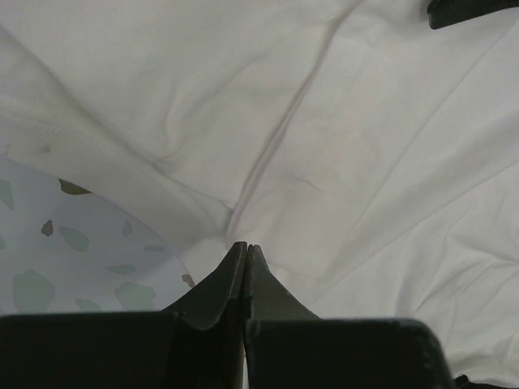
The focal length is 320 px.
Straight-line distance, gripper fingertips to the white cloth near column 352, row 130 in cm? A rough figure will do. Just the number. -> 9
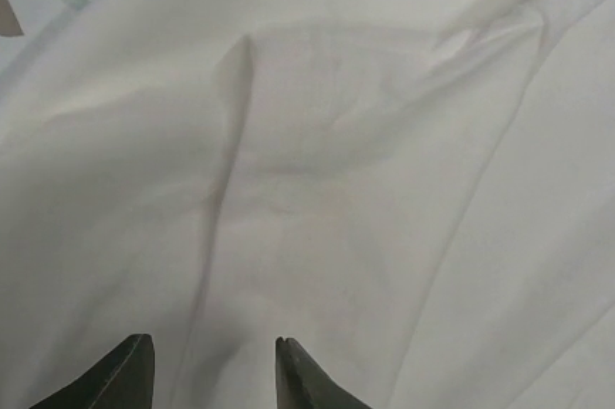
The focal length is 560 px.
Straight-line distance, gripper fingertips to the white cloth near column 381, row 138 in cm? A rough figure will do. Just the number. -> 9
